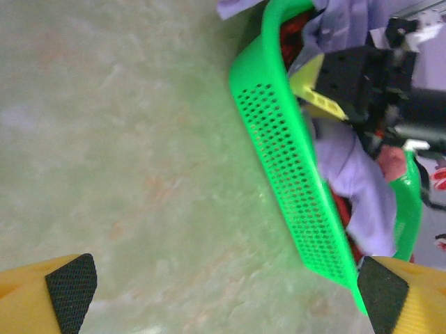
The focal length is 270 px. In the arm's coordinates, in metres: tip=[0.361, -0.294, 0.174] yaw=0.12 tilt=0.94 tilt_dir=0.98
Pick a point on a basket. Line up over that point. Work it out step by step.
Basket: pixel (286, 160)
Where the gripper would land: (92, 226)
Error right in the picture ≈ 0.160 m
Error up in the picture ≈ 0.062 m
Picture right, in the arm's axes = (cos(yaw), sin(yaw)) = (cos(0.12), sin(0.12)) = (0.993, 0.120)
Picture up, in the arm's axes = (-sin(yaw), cos(yaw)) = (-0.120, 0.993)
Move = error right * picture right + error up * picture up = 0.160 * (0.993, 0.120) + 0.062 * (-0.120, 0.993) = (0.151, 0.081) m
Target = tip + move = (0.361, -0.294) + (0.151, 0.081) = (0.512, -0.213) m
Distance to move = sqrt(0.151^2 + 0.081^2) = 0.171 m
Lined up to begin with (within 0.02 m)? 0.171 >= 0.02, so no
